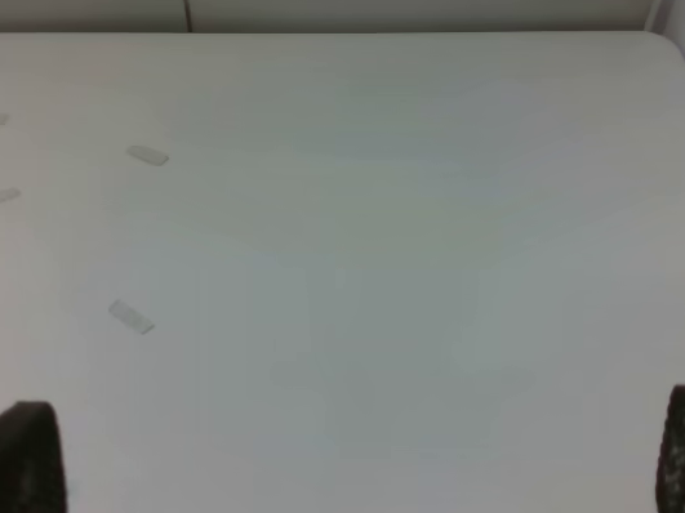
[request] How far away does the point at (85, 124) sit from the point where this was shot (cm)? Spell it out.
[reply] Fifty-eight centimetres
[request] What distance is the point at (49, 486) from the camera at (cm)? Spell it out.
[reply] Ten centimetres
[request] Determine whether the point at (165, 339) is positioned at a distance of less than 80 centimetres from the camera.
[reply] Yes
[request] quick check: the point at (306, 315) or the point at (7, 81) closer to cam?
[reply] The point at (306, 315)
